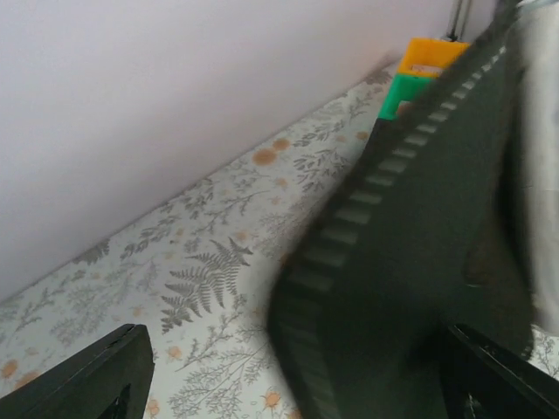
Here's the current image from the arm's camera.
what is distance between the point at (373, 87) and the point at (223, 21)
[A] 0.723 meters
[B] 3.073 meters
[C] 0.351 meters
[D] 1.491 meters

[C] 0.351 meters

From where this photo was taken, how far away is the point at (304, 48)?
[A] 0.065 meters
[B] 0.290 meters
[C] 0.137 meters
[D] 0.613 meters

[D] 0.613 meters

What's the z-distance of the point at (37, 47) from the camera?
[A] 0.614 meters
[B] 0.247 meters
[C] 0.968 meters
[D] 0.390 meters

[D] 0.390 meters

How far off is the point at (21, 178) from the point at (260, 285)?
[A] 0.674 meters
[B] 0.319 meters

[B] 0.319 meters

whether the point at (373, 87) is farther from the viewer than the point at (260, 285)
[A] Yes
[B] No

[A] Yes

